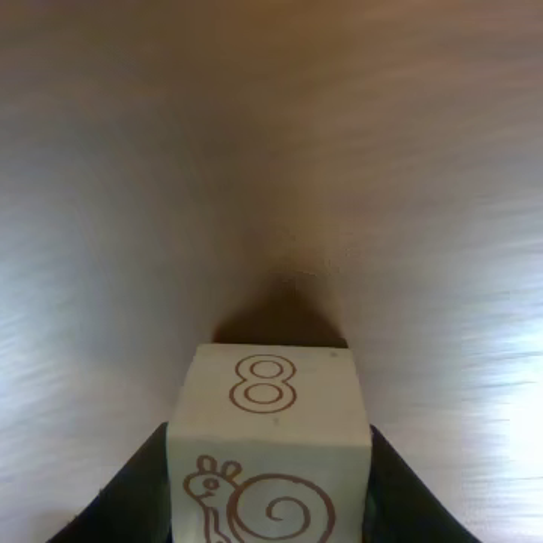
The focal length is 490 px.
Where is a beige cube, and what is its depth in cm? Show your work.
Location: (270, 444)
Edges: (168, 443), (370, 443)
Span in pixels = 370 - 168 = 202 px
Physical span ≈ 3.0 cm
Distance = focal length · physical span / span in pixels = 490 · 3.0 / 202 = 7.3 cm
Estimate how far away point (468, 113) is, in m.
0.074
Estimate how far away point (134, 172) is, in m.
0.085
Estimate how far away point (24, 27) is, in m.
0.076
